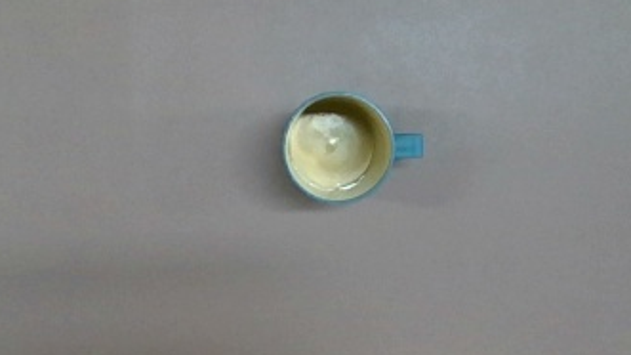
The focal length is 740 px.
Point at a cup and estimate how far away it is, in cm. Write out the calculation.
Pixel: (342, 142)
Edge pixels: (292, 179), (384, 114)
Size in the image = sqrt((384 - 292)^2 + (179 - 114)^2) = 113 px
Actual size ≈ 9.1 cm
Depth = focal length * actual size / size in the image = 740 * 9.1 / 113 = 59.6 cm
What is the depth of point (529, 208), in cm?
64.0
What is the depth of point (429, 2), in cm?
60.8
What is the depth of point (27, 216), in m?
0.647
